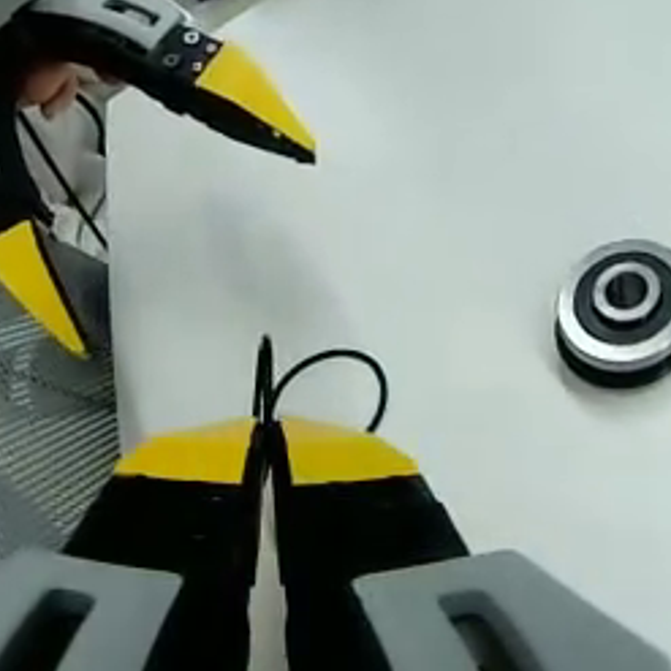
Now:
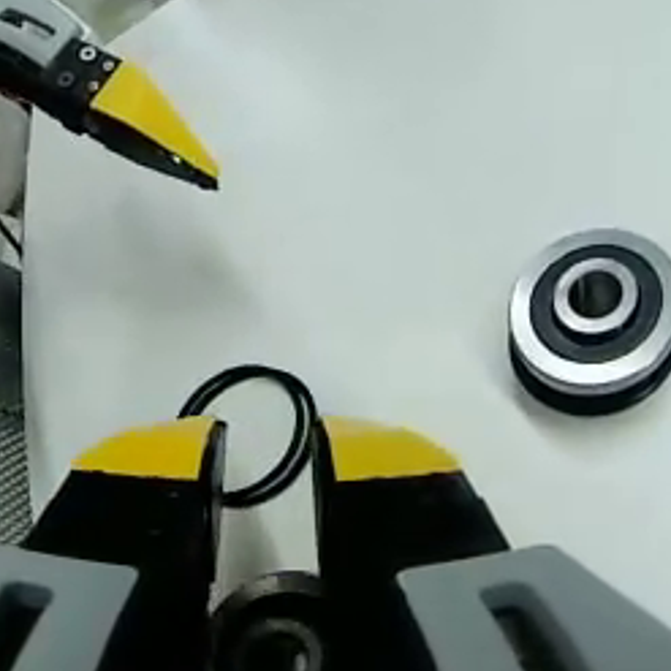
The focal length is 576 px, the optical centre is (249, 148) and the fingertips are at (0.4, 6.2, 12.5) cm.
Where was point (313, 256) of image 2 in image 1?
[385, 250]
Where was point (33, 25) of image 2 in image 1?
[137, 12]
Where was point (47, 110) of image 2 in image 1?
[149, 92]
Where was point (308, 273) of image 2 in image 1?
[380, 264]
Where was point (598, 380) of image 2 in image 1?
[625, 358]
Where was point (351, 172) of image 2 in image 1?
[419, 178]
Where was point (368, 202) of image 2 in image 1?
[434, 205]
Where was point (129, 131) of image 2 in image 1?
[231, 108]
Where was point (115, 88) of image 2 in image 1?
[217, 68]
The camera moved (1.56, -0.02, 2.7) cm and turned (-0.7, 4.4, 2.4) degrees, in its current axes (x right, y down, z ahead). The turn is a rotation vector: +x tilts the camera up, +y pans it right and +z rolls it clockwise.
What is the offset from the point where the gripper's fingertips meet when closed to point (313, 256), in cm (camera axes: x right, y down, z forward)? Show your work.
Same point in image 1: (385, 250)
Lens distortion: too large to triangulate
Depth ~ 19.0 cm
Right of the camera ~ 2.2 cm
Down from the camera ~ 3.7 cm
From the fingertips = (right, down, depth) - fingertips = (2.2, 3.7, 19.0) - (0.4, 6.2, 12.5) = (1.8, -2.5, 6.5) cm
Would closing now pinch that exact spot? no
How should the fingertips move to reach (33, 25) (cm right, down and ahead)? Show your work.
Same point in image 1: (137, 12)
Lens distortion: too large to triangulate
Depth ~ 19.2 cm
Right of the camera ~ -7.7 cm
Down from the camera ~ -4.4 cm
From the fingertips = (right, down, depth) - fingertips = (-7.7, -4.4, 19.2) - (0.4, 6.2, 12.5) = (-8.1, -10.6, 6.7) cm
Would closing now pinch that exact spot? no
